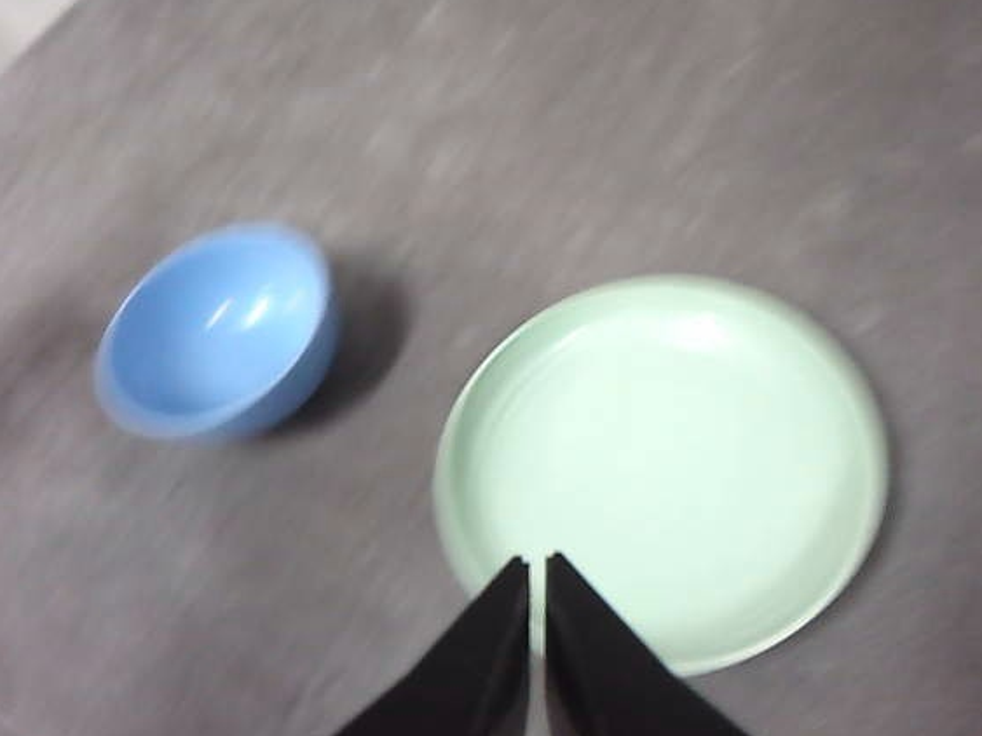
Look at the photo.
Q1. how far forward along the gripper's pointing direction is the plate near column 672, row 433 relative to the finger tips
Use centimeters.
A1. 24.8 cm

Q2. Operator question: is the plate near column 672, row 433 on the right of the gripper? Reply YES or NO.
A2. YES

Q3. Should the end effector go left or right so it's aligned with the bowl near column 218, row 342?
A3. Left

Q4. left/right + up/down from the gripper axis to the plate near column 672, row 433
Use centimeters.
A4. Right 6.8 cm, down 8.7 cm

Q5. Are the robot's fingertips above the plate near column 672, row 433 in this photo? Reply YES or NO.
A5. NO

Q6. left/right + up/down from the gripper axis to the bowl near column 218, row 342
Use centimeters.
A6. Left 19.1 cm, down 7.4 cm

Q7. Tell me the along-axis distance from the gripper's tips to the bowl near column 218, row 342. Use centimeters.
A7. 35.4 cm

